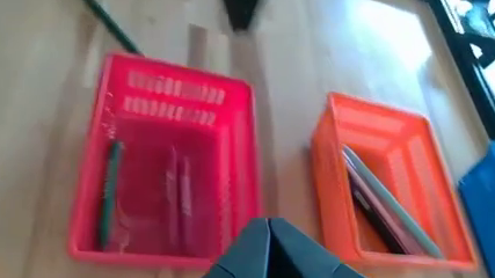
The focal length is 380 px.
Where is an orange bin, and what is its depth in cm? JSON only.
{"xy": [386, 133], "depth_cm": 37.2}
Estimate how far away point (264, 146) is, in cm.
34.8
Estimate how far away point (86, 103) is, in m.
0.302
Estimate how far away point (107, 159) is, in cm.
27.9
